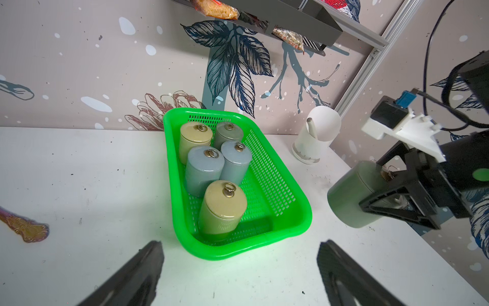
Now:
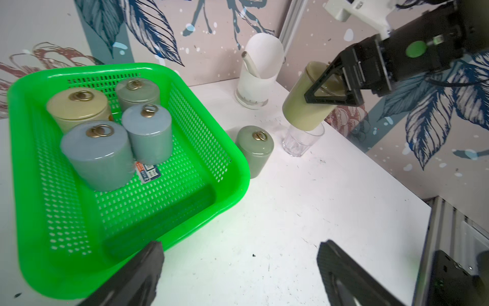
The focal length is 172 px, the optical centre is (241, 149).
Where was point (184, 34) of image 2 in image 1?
[262, 97]
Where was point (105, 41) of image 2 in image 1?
[212, 94]
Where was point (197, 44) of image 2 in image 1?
[268, 105]
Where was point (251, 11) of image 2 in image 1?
[315, 88]
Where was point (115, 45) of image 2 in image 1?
[217, 97]
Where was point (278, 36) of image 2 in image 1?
[334, 108]
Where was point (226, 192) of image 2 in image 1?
[285, 225]
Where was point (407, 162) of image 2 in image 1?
[475, 261]
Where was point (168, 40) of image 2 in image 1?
[250, 99]
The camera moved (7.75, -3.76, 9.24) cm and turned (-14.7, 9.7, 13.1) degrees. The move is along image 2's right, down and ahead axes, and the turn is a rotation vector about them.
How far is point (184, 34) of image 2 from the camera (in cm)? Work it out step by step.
Match in image 1: (262, 97)
Lens distortion: small, but non-square pixels can throw off triangulation
Estimated depth ≈ 50.6 cm
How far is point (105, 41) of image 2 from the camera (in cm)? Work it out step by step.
Match in image 1: (212, 94)
Lens distortion: small, but non-square pixels can throw off triangulation
Estimated depth ≈ 40.1 cm
